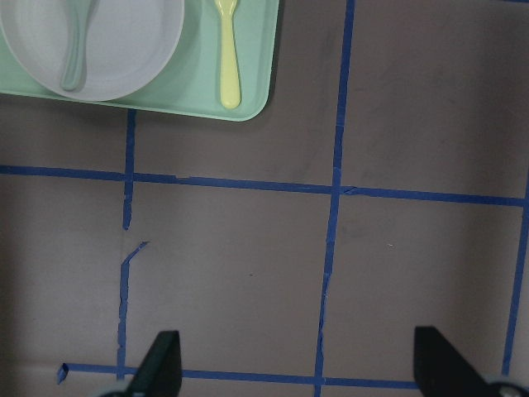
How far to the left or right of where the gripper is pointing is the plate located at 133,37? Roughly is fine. 17 centimetres to the left
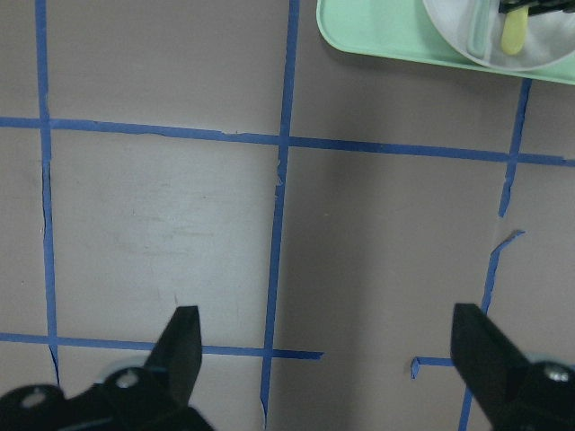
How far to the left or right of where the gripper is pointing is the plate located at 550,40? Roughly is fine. 23 centimetres to the right
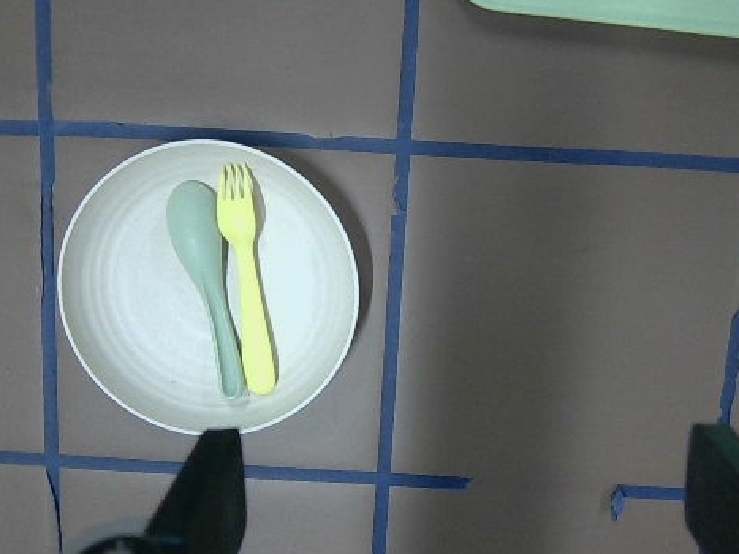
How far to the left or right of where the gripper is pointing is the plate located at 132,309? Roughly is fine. 21 centimetres to the left
